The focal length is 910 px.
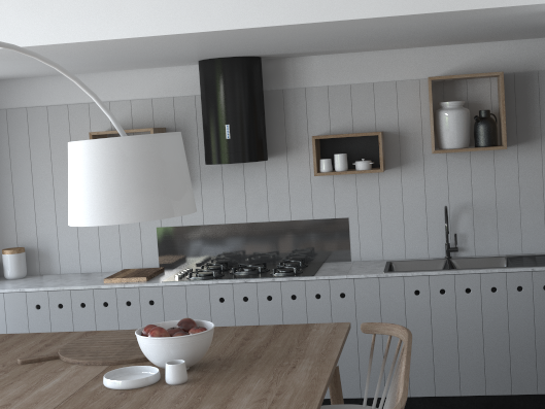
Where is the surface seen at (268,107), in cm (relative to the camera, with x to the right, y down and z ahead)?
(-3, -66, 616)

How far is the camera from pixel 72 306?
593 centimetres

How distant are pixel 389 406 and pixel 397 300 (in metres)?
2.13

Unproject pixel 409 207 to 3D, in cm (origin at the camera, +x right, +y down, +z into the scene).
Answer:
(92, 2, 606)

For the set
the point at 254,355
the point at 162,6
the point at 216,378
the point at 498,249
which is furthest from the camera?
the point at 498,249

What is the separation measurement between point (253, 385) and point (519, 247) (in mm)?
3163

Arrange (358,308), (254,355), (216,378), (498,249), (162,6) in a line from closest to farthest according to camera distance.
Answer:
(216,378) → (254,355) → (162,6) → (358,308) → (498,249)

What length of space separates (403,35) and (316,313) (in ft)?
5.86

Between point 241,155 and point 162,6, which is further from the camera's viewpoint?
point 241,155

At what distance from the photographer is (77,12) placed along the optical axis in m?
4.36

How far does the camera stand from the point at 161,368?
3.67 meters

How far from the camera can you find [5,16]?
14.5 feet

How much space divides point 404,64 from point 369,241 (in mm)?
1206

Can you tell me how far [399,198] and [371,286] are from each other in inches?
30.4

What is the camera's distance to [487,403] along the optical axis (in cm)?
553

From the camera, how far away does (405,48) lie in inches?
236

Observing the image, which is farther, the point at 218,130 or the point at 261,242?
the point at 261,242

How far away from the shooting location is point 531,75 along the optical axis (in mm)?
5853

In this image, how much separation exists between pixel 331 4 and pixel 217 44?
96 cm

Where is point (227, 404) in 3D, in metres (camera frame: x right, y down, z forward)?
(-0.15, 0.68, 3.12)

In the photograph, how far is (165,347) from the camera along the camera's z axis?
3.49m

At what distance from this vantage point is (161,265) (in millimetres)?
6392

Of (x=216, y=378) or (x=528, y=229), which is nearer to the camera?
(x=216, y=378)
